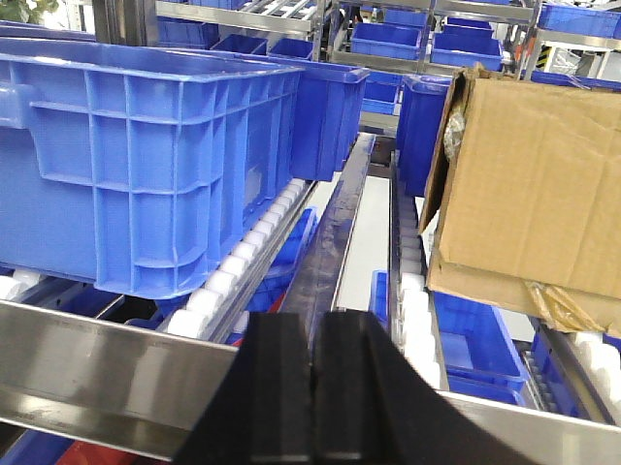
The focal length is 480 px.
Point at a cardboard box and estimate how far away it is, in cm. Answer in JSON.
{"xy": [534, 183], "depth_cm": 40.1}
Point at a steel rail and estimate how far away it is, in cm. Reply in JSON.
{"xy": [88, 372], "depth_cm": 31.2}
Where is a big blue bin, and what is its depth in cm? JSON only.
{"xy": [146, 155], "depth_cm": 33.4}
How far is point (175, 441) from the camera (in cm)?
30.8
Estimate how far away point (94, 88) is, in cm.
31.8
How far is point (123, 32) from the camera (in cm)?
99.6
